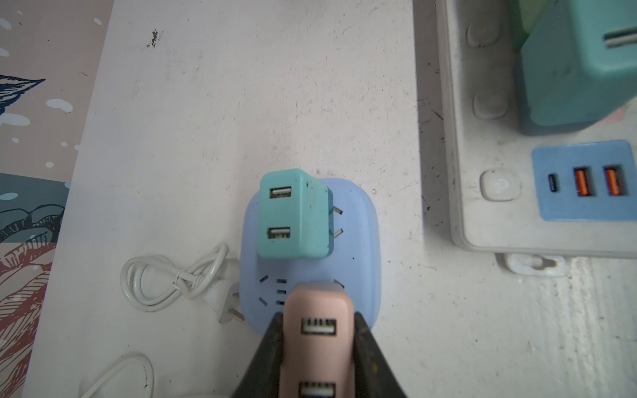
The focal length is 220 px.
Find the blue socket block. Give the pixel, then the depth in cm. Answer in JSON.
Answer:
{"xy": [358, 241], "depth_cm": 13.1}

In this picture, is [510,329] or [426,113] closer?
[510,329]

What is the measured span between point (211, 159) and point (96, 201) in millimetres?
209

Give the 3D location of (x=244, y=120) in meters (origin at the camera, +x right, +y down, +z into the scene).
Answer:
(-0.074, -0.069, 0.228)

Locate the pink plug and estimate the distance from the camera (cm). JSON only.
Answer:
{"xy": [315, 347], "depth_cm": 7.4}

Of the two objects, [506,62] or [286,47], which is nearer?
[506,62]

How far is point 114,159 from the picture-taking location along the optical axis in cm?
30.7

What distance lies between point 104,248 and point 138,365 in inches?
5.60

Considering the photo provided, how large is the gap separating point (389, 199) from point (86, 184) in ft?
1.381

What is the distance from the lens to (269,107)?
219 mm

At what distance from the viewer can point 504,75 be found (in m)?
0.121

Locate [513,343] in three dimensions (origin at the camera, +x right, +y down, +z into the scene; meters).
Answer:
(0.108, 0.077, 0.123)

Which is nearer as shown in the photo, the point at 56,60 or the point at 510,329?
the point at 510,329

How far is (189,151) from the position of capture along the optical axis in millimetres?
251

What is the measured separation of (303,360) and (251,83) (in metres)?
0.234

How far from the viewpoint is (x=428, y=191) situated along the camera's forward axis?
0.152 meters

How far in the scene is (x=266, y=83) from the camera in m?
0.225

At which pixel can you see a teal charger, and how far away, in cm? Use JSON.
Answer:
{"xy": [293, 213], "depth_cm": 10.1}

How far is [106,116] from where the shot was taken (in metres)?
0.335

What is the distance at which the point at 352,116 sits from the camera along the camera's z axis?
0.183 metres
